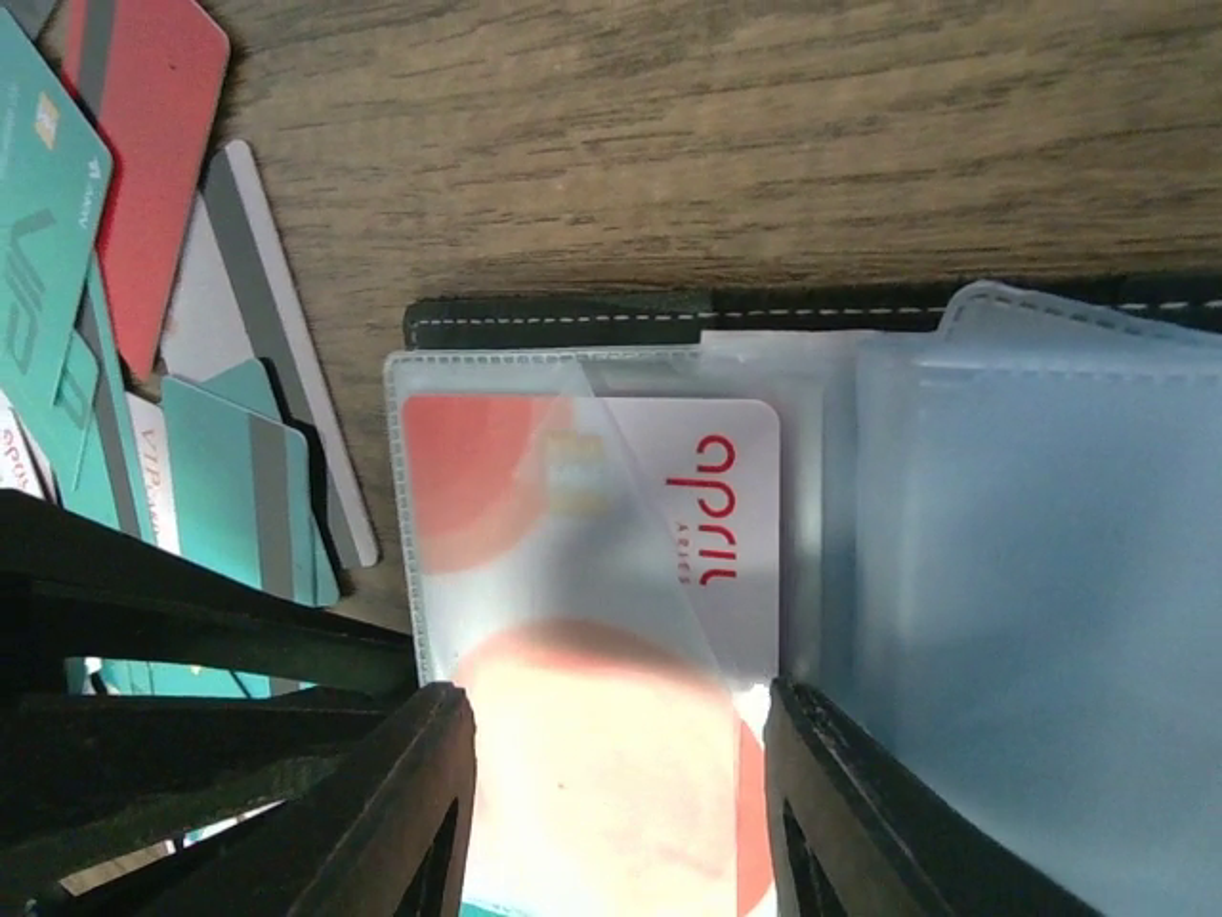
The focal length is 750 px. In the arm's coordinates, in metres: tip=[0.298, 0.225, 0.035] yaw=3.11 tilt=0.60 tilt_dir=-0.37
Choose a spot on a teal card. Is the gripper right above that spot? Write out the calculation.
Teal card: pixel (52, 157)
Going straight down, the gripper lands at: (644, 704)
Offset right in the picture: about -0.169 m
Offset up in the picture: about 0.083 m
Picture right, in the arm's axes = (cos(yaw), sin(yaw)) = (cos(3.11), sin(3.11)) = (-1.000, 0.032)
Picture up, in the arm's axes = (-sin(yaw), cos(yaw)) = (-0.032, -1.000)
Move = offset right * picture right + offset up * picture up = -0.169 * (-1.000, 0.032) + 0.083 * (-0.032, -1.000) = (0.166, -0.088) m
New position = tip + move = (0.298, 0.225) + (0.166, -0.088) = (0.464, 0.137) m
Length of the move = sqrt(0.166^2 + (-0.088)^2) = 0.188 m
Lined up (within 0.02 m)? 0.188 >= 0.02, so no
